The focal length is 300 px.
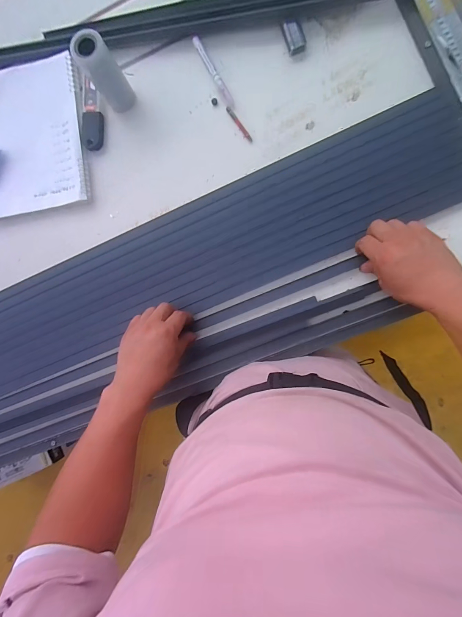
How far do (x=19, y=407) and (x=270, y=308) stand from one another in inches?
18.34

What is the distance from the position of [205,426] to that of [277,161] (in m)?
0.41

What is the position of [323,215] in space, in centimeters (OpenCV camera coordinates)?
(14.3, -14.3, 46.5)

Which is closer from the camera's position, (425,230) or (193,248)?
(425,230)

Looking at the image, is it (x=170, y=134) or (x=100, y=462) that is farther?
(x=170, y=134)

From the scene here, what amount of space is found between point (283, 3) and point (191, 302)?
1.603 feet

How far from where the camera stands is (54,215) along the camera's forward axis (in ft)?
1.72

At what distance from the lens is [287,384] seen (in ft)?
1.11

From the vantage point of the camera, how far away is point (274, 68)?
481mm

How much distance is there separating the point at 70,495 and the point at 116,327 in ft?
0.82

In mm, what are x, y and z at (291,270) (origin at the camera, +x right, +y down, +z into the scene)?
(97, -60, 481)

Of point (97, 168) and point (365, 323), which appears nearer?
point (365, 323)

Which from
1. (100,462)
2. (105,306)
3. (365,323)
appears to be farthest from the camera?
(105,306)

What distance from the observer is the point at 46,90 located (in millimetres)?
515

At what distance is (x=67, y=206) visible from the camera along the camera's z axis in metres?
0.51

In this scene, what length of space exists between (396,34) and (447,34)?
4.21 inches

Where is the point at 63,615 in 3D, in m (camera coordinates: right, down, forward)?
(-0.138, 0.253, 0.249)

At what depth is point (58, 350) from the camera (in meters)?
0.51

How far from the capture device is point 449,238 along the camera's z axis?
448mm

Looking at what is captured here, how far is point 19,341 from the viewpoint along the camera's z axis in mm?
517

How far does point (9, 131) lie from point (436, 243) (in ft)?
2.29

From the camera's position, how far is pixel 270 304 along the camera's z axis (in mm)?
486

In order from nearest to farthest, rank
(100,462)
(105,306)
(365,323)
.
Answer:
1. (100,462)
2. (365,323)
3. (105,306)
